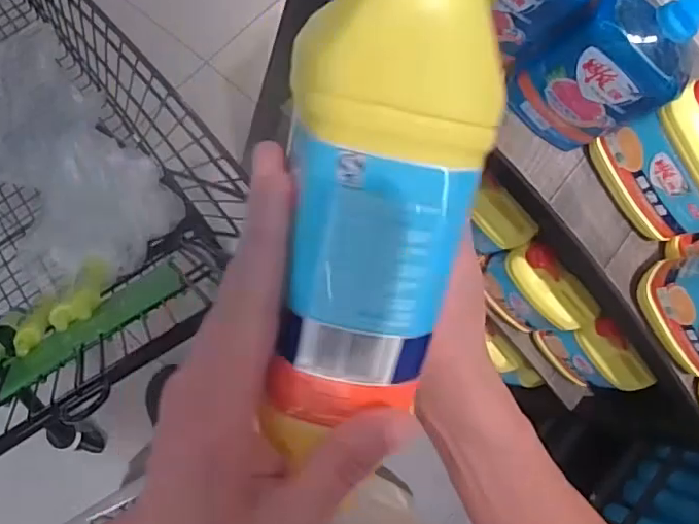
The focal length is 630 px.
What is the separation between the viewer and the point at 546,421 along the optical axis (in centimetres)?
124.7

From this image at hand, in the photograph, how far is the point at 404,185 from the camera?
0.194 meters

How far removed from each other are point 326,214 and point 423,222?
3.0cm

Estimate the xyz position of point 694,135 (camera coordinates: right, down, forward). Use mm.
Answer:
(328, -133, 528)

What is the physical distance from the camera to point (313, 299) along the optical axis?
0.693 feet

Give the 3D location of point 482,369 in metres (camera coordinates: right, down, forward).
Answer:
(0.066, 0.050, 0.302)

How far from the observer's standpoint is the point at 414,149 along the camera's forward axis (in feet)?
0.637

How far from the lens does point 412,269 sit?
203 mm

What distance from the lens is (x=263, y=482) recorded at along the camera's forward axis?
0.211 metres

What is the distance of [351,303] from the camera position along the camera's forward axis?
20.9 cm

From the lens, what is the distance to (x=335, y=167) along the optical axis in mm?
191

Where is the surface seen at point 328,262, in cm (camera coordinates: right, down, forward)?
(-0.7, 0.0, 20.5)

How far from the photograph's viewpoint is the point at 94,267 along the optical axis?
86.7 centimetres
